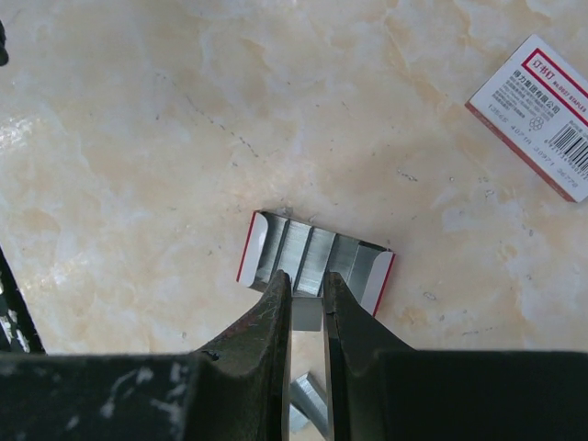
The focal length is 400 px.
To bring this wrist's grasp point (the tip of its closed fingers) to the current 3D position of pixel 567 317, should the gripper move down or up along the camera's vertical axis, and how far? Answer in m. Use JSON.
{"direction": "down", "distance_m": 0.027}

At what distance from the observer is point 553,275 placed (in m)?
0.184

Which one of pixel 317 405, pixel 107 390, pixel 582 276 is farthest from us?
pixel 317 405

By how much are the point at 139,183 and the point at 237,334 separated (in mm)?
157

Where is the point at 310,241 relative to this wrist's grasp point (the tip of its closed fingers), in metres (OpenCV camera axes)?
(0.001, -0.011, 0.052)

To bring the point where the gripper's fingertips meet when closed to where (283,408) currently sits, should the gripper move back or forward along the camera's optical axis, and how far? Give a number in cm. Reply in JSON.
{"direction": "back", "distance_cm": 6.0}

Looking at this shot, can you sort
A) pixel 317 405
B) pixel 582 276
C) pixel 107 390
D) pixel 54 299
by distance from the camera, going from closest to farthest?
pixel 107 390 < pixel 582 276 < pixel 317 405 < pixel 54 299

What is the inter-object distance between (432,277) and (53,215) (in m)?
0.209

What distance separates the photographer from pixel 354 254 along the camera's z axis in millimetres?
193

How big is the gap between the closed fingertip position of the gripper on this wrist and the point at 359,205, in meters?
0.063

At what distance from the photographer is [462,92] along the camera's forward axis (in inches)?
7.22

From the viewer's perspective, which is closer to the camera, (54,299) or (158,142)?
(158,142)

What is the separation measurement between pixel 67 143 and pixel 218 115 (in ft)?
0.285

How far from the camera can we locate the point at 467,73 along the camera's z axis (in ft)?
0.598

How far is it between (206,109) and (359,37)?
8.5 centimetres

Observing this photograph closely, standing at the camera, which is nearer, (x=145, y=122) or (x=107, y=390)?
(x=107, y=390)

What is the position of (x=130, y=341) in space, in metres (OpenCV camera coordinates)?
(-0.092, 0.069, 0.231)

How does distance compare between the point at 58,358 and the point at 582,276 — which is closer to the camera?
the point at 58,358

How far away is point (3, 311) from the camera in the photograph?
0.242 m

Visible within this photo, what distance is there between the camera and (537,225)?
183 millimetres

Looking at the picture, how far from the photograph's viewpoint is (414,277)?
0.197 meters

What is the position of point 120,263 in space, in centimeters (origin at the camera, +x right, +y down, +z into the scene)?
(-9.5, 2.4, 22.7)

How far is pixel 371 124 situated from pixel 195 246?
0.112 m

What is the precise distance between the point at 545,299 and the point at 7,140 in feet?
0.979

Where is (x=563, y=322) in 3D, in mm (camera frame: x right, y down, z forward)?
(134, 51, 186)

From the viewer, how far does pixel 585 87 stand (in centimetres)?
16.2

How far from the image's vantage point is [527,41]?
16.5 centimetres
